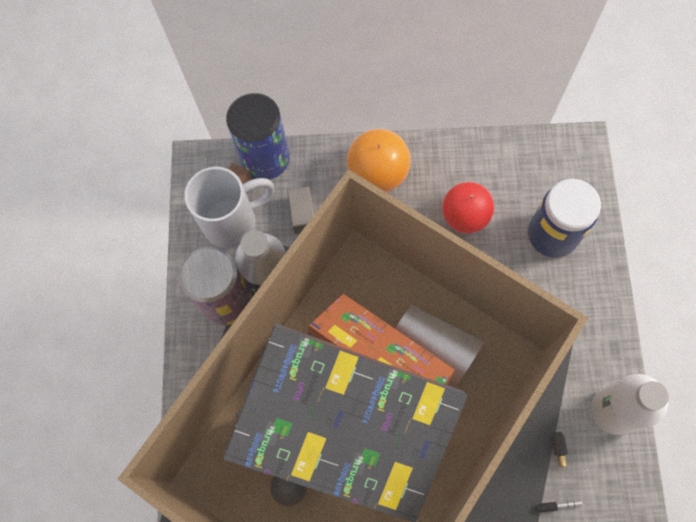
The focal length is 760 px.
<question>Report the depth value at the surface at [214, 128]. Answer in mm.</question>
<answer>~1349 mm</answer>
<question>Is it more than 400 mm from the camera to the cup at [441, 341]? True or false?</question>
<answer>true</answer>
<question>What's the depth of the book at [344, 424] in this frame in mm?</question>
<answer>~777 mm</answer>
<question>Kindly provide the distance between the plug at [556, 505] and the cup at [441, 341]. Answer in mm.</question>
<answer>~231 mm</answer>
